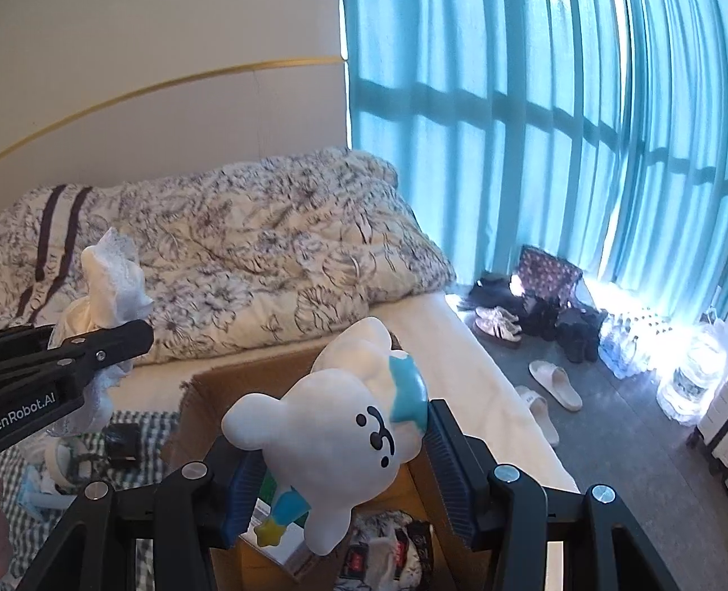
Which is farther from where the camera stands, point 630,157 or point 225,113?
point 630,157

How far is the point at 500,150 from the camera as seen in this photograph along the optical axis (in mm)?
1410

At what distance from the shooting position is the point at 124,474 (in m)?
0.347

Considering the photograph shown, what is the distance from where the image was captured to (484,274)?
1734mm

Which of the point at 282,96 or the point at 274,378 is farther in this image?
the point at 282,96

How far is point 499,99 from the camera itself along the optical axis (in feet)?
4.177

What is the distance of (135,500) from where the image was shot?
0.195 feet

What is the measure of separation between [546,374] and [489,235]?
2.405 feet

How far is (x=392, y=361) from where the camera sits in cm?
11.3

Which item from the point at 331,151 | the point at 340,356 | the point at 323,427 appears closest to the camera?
the point at 323,427

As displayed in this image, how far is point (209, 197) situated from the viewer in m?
0.769

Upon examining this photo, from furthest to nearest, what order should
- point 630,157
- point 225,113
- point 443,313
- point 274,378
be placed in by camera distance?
1. point 630,157
2. point 225,113
3. point 443,313
4. point 274,378

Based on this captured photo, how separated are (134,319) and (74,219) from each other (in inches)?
39.12

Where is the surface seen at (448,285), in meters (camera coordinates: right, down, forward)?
(0.180, -0.021, 0.726)

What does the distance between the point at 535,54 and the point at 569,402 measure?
60.12 inches

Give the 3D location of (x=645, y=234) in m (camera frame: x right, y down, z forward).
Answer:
(1.611, -0.375, 1.488)

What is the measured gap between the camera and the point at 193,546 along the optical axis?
0.154ft

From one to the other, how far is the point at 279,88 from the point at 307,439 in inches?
49.55

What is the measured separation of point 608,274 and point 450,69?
5.002 feet

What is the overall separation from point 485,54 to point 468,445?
156.9 cm

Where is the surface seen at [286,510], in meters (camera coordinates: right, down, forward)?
(-0.023, 0.063, 0.086)

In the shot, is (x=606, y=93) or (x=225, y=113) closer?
(x=225, y=113)

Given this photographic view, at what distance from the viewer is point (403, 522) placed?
0.860 feet
